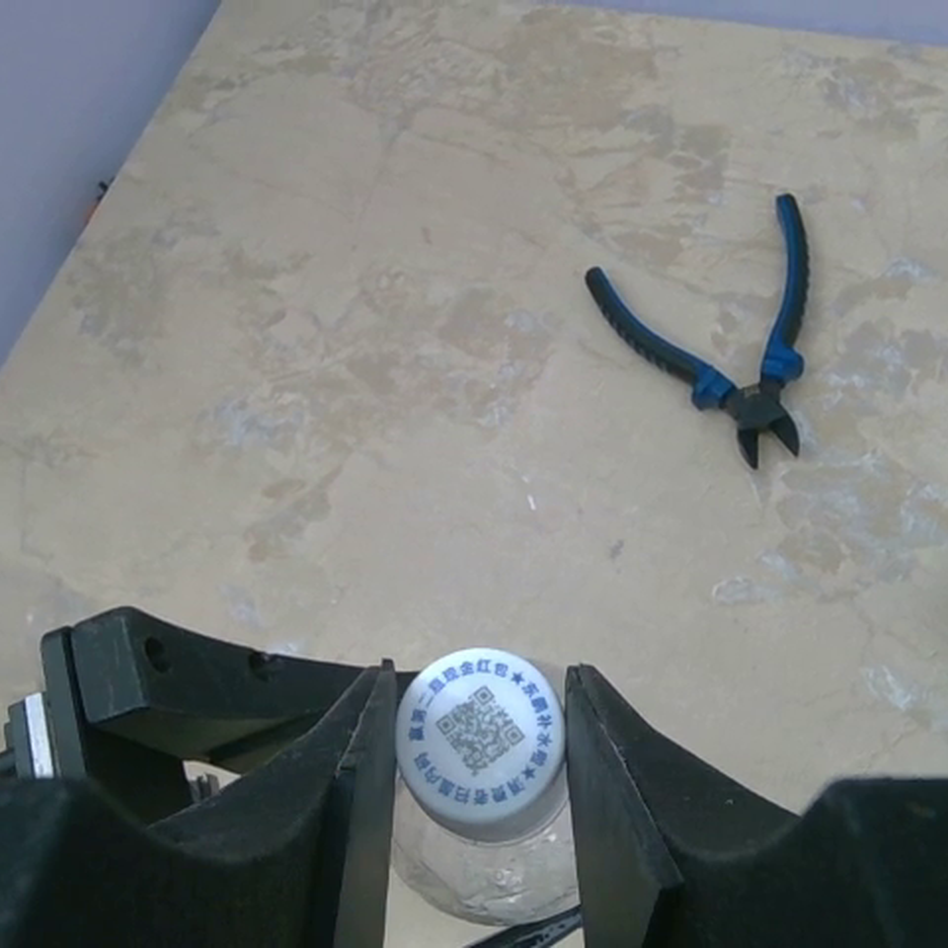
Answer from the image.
> To move the view from the white cap at (478, 725) over to the pliers at (751, 403), should the camera pan left or right?
Right
> From the camera's viewpoint, would 'go right of the pliers at (751, 403)' be a good hint for finding the white cap at (478, 725)?
No
> Advising a photographer using on-camera flash on two matching objects: which risks being underexposed, the white cap at (478, 725) or the pliers at (751, 403)?
The pliers
> If both were identical tools, which would look larger to this wrist camera, the pliers at (751, 403) or the white cap at (478, 725)?
The white cap
